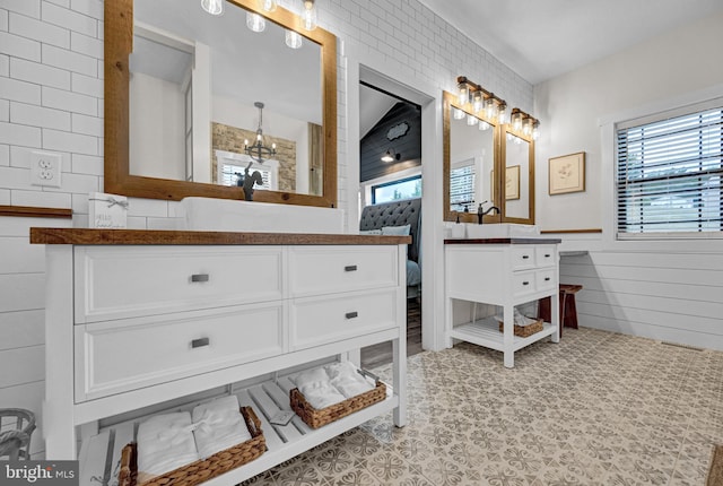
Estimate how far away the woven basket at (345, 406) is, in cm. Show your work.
Opposite edges: (289, 404), (386, 397)
Real size ≈ 40.0 cm
Apparent size = √((386 − 289)² + (404 − 397)²) = 97 px
Focal length ≈ 320 px
Distance = focal length × real size ÷ apparent size = 320 × 40.0 ÷ 97 = 132.0 cm
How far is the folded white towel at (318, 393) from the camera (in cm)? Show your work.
Opposite edges: (297, 387), (345, 399)
Real size ≈ 20.9 cm
Apparent size = √((345 − 297)² + (399 − 387)²) = 49 px
Distance = focal length × real size ÷ apparent size = 320 × 20.9 ÷ 49 = 136.5 cm
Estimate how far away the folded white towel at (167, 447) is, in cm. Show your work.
Opposite edges: (189, 411), (139, 484)
Real size ≈ 28.8 cm
Apparent size = √((189 − 139)² + (484 − 411)²) = 88 px
Distance = focal length × real size ÷ apparent size = 320 × 28.8 ÷ 88 = 104.7 cm
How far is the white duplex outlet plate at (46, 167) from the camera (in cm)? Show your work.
Opposite edges: (46, 152), (46, 187)
Real size ≈ 12.3 cm
Apparent size = 187 − 152 = 35 px
Distance = focal length × real size ÷ apparent size = 320 × 12.3 ÷ 35 = 112.5 cm
